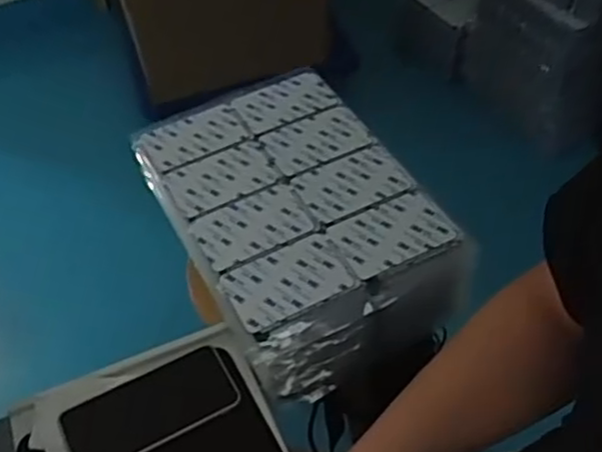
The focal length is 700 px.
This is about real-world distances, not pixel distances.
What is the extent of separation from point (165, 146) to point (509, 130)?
105.6 centimetres

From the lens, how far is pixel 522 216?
5.816 ft

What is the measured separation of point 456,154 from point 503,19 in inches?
12.96

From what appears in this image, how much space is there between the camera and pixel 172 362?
700 mm

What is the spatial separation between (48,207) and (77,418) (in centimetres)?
144.8

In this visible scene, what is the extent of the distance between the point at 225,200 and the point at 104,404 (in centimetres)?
24.5

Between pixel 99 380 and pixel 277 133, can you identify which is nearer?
pixel 99 380

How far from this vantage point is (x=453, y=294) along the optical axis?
2.409 ft

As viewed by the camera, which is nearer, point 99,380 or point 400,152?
point 99,380

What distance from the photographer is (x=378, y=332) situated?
0.73 metres

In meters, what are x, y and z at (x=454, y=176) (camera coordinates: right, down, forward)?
(0.386, -0.124, 1.750)

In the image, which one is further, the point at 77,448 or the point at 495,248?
the point at 495,248

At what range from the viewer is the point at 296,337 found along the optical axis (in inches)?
26.03

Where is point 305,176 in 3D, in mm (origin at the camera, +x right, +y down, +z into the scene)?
(6, -55, 779)

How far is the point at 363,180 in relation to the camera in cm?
77.3

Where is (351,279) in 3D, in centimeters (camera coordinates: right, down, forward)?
(5.0, 5.2, 68.5)

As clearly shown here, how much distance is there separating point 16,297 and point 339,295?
1668mm

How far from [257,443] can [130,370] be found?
5.86 inches

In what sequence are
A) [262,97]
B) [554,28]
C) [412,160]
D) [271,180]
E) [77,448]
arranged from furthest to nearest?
[412,160] > [554,28] > [262,97] > [271,180] > [77,448]

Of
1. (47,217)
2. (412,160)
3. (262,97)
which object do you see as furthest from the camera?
(47,217)

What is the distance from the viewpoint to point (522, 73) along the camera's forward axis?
159.2cm

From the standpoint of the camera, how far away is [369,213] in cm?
73.6

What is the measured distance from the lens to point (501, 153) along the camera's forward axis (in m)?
1.69
